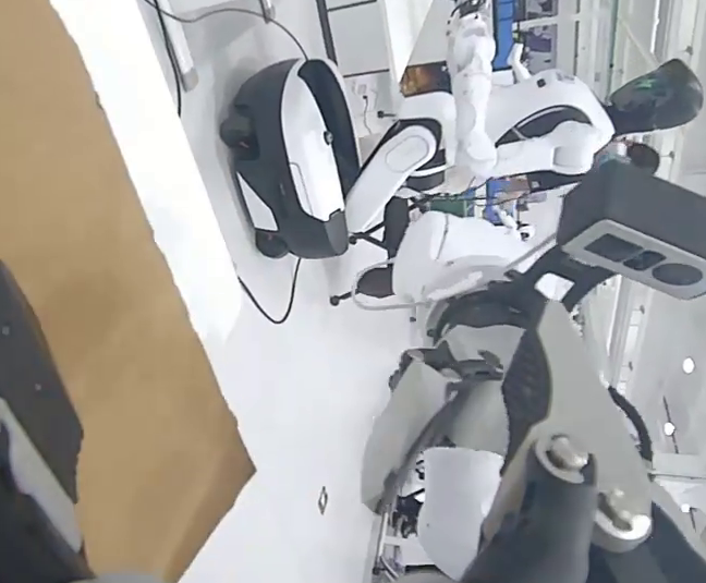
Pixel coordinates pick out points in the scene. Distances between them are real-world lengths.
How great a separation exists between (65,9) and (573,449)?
1.346 feet

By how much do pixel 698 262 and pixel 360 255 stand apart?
305.6 centimetres

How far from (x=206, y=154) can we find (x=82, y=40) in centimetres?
145.3

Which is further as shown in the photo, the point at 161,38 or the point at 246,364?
the point at 246,364

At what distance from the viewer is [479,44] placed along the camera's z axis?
1.536m

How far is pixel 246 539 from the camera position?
7.032 feet

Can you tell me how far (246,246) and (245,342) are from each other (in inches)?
15.43

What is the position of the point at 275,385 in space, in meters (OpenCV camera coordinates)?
(-0.348, 0.424, 2.352)

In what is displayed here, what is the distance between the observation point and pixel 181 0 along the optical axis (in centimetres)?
139.7

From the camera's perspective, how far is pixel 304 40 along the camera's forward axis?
7.903 ft

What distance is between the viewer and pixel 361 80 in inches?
104.05

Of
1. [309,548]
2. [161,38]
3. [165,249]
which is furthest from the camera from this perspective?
[309,548]

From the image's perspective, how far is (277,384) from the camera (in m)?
2.372

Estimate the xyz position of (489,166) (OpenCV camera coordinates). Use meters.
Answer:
(0.417, -0.388, 1.676)

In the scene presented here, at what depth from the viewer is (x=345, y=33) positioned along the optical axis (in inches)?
103.26

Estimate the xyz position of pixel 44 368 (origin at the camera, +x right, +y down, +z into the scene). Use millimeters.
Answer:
(-63, 16, 99)

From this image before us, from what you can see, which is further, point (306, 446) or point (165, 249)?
point (306, 446)

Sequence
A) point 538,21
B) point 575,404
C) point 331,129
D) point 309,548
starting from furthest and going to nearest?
1. point 538,21
2. point 309,548
3. point 331,129
4. point 575,404

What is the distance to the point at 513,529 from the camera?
7.8 cm

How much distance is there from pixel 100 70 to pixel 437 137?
151.3 centimetres

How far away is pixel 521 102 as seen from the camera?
1.677 meters

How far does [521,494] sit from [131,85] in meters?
0.436
